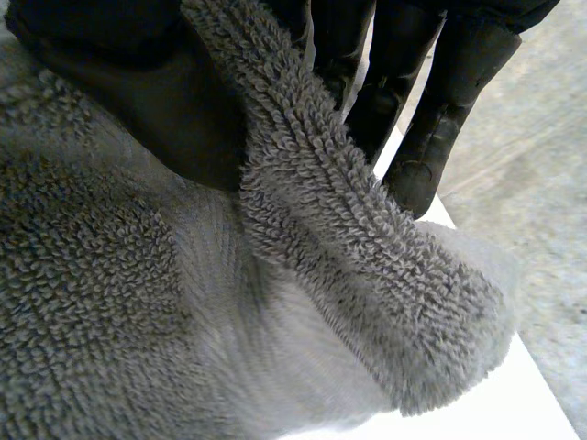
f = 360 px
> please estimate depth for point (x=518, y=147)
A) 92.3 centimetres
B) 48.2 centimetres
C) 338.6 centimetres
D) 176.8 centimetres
B
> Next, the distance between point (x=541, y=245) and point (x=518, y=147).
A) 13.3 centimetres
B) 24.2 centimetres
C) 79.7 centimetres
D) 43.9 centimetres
A
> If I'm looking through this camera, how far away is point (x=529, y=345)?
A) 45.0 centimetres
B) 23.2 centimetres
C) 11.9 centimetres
A
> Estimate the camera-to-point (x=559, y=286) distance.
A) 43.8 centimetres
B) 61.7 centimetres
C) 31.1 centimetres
A
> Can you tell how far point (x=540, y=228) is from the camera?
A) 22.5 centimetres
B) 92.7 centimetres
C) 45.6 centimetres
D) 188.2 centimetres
C
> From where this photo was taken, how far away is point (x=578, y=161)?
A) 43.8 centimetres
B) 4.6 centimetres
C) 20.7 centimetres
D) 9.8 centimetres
A
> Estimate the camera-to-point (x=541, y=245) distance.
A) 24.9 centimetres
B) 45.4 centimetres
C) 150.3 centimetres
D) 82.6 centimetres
B
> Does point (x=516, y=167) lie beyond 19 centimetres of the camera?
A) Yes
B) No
A
